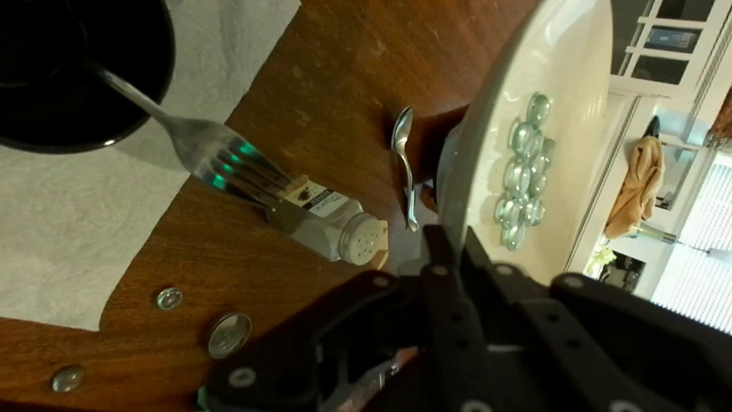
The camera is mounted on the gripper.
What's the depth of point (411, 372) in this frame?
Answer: 9 cm.
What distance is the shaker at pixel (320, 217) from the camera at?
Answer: 31 cm.
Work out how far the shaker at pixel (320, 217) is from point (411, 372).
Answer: 23 cm.
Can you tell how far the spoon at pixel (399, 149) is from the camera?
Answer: 47 cm.
